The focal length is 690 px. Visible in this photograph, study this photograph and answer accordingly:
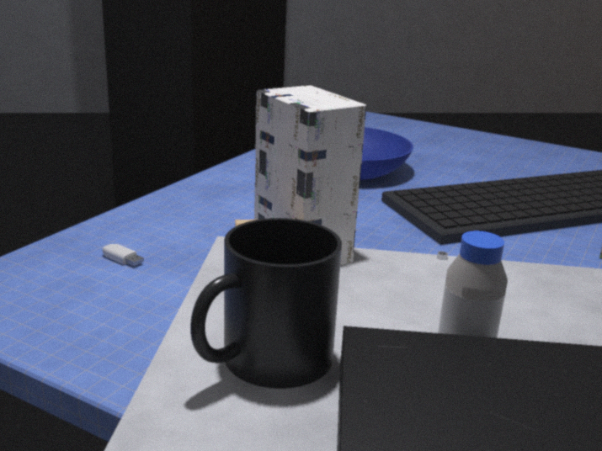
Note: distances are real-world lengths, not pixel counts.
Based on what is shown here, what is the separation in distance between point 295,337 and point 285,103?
23.0cm

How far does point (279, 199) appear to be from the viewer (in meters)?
0.639

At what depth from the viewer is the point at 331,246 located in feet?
1.621

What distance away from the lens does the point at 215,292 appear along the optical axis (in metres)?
0.439

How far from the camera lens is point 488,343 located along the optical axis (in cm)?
47.6

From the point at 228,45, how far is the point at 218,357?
57.53 inches

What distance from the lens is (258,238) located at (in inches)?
20.10

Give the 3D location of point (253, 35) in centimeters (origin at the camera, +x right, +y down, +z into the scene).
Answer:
(-13.2, -52.2, 189.3)

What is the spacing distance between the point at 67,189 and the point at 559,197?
2.018m

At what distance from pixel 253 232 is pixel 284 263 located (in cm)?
3.8

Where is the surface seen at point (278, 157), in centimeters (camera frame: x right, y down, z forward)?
(-2.1, -6.2, 62.6)

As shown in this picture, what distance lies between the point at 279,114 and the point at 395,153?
1.178 feet

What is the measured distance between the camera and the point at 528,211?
769 mm

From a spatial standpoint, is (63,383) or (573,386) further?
(63,383)

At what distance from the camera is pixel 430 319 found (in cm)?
57.2

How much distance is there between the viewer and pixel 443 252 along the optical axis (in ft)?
2.247

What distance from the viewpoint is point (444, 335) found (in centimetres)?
48.3

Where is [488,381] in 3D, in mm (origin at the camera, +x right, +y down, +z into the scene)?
(119, 99, 434)

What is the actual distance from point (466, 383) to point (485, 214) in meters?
0.359
